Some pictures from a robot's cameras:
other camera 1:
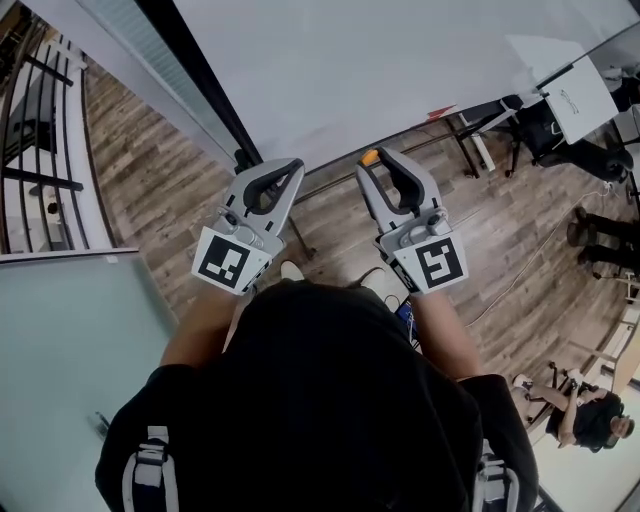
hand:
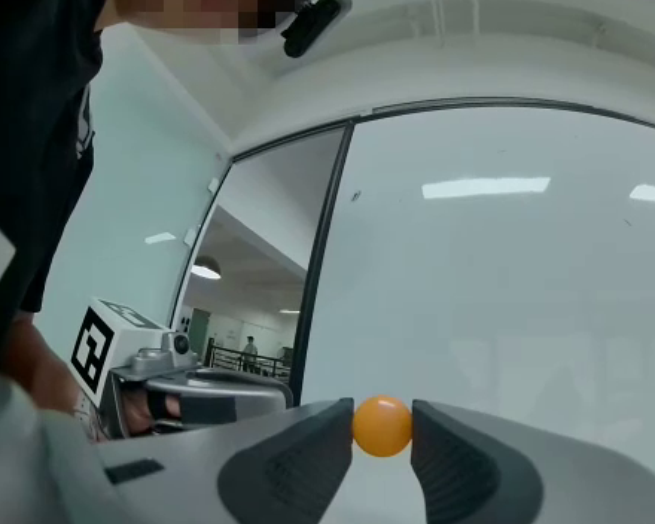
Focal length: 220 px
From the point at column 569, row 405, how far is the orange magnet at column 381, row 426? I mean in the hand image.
As the crow flies, the point at column 569, row 405 to the orange magnet at column 381, row 426 is 20.9 centimetres.

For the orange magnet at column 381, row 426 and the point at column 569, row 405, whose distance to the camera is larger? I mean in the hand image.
From the camera's viewpoint, the farther of the orange magnet at column 381, row 426 and the point at column 569, row 405 is the point at column 569, row 405.

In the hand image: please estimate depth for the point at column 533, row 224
The camera is separated from the point at column 533, row 224 by 19.3 centimetres.

